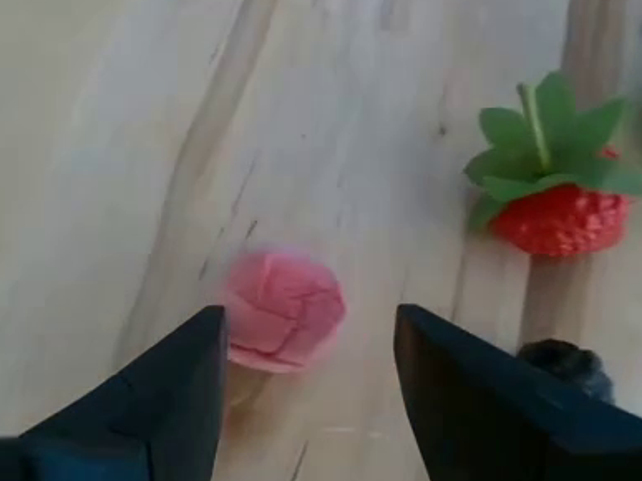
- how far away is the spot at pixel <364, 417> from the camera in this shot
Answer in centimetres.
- 12.9 cm, roughly.
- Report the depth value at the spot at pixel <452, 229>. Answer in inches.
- It's about 5.7 in away.
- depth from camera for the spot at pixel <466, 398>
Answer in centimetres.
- That's 7.9 cm.
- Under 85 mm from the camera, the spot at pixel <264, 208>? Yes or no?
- No
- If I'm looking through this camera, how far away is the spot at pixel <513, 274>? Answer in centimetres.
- It's 14.5 cm away.
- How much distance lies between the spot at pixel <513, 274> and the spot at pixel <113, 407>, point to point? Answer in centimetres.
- Roughly 11.1 cm.
